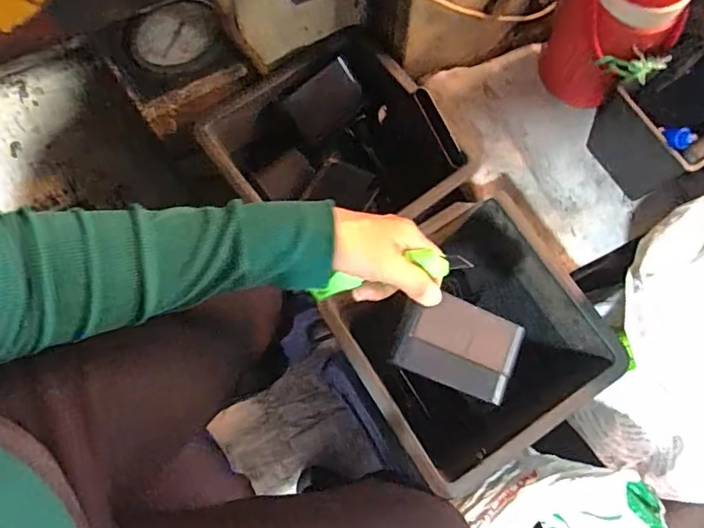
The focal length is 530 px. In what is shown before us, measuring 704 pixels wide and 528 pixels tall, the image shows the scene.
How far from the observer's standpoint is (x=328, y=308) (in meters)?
0.580

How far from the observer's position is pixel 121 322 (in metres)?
0.405

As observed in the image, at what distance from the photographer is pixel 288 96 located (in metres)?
0.677

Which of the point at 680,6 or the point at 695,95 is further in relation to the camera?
the point at 695,95

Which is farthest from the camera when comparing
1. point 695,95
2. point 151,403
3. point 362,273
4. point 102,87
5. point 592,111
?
point 102,87

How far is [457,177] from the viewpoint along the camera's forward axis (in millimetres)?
626

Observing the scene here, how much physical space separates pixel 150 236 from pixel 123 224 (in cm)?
2.2

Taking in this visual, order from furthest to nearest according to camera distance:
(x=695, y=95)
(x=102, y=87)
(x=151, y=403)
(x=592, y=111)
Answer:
(x=102, y=87) > (x=592, y=111) > (x=695, y=95) > (x=151, y=403)

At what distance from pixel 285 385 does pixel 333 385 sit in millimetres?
94

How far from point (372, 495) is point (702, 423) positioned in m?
0.454

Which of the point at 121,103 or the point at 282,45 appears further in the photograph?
the point at 121,103

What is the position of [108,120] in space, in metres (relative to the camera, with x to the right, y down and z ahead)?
(-0.371, -0.220, 0.821)

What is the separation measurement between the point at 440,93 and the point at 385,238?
38.4 cm

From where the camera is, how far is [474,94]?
73.7 centimetres

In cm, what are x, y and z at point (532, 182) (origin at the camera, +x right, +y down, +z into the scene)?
(23.7, -10.8, 68.0)

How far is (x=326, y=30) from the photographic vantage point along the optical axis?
2.207 feet

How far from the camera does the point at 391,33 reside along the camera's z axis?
66.3 cm

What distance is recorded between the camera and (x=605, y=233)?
0.663m

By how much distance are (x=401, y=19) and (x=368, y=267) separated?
1.228 ft

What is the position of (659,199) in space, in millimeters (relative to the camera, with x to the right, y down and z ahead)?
(397, -84, 661)

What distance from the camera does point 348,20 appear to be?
0.677 m

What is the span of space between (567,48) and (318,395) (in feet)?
2.393

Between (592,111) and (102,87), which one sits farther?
(102,87)
